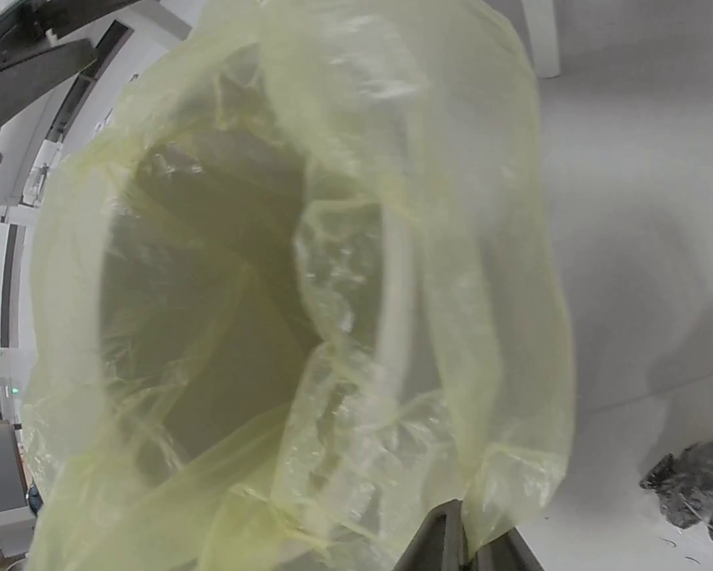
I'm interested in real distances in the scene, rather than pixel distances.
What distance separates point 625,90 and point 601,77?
28 millimetres

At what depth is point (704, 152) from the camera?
0.19 meters

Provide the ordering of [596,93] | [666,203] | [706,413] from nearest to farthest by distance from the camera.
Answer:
1. [706,413]
2. [666,203]
3. [596,93]

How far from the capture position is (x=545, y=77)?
293 mm

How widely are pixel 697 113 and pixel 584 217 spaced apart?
0.16 m

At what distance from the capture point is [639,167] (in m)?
0.23

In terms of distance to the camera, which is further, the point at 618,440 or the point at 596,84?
the point at 596,84

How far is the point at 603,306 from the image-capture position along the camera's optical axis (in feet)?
0.78

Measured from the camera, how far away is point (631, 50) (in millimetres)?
243

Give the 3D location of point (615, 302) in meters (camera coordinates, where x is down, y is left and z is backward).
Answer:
(0.009, -0.211, -0.231)

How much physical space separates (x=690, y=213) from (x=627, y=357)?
140 millimetres

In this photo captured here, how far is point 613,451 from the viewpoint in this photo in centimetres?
21.2

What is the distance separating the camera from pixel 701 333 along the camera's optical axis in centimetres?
18.2

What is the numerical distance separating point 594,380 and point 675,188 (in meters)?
0.19

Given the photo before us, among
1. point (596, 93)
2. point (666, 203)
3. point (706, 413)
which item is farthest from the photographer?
point (596, 93)

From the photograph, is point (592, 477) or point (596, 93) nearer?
point (592, 477)

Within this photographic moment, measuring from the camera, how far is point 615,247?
0.775 ft

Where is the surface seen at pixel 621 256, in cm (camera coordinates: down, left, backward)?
(-3.1, -21.8, -23.2)

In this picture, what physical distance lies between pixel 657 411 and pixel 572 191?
0.21 metres

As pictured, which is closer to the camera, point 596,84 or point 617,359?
point 617,359

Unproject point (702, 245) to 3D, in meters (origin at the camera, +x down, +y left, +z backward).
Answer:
(-0.045, -0.277, -0.190)

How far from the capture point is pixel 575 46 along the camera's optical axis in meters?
0.28

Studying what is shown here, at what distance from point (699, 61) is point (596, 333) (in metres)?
0.31
